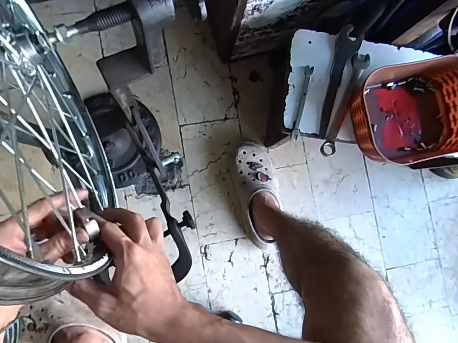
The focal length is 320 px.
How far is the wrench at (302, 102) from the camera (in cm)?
56.0
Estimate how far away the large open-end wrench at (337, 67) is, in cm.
56.8
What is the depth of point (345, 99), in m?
0.566
